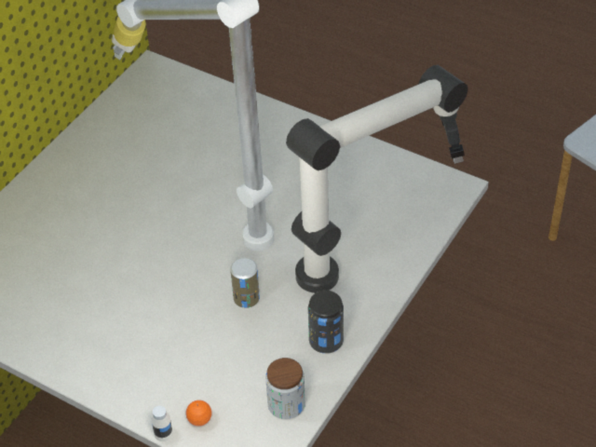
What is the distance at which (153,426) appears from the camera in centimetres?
282.1

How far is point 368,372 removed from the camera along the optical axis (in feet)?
13.16

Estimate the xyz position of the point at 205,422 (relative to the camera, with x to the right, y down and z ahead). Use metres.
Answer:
(-0.212, 0.454, 2.853)

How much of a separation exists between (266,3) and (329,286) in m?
2.46

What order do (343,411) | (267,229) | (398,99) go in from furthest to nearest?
(343,411) > (267,229) > (398,99)

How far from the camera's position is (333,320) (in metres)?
2.91

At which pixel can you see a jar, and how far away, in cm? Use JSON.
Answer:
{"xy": [285, 388], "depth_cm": 279.4}

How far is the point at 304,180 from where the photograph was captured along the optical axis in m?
2.88

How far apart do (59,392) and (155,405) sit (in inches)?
9.32

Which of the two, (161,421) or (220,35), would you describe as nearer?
(161,421)

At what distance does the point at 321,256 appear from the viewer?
3066 mm

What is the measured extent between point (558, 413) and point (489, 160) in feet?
3.68

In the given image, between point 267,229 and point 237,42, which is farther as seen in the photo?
point 267,229

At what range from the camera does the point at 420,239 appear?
10.654 feet

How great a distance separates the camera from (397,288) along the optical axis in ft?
10.30

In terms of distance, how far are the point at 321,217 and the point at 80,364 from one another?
68.0 cm

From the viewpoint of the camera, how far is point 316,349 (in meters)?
3.00

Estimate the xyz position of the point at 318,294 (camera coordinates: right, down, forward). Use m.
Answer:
(0.047, 0.168, 2.940)
